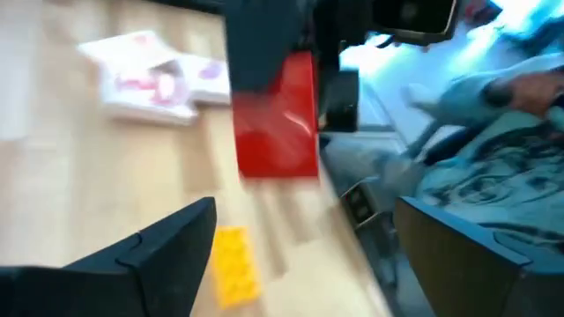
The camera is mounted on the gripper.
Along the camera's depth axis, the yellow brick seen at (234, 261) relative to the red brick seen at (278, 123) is farther.
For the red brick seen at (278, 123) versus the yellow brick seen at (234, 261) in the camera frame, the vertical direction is up.
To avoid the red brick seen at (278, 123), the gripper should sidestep right.
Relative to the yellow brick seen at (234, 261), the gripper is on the right.
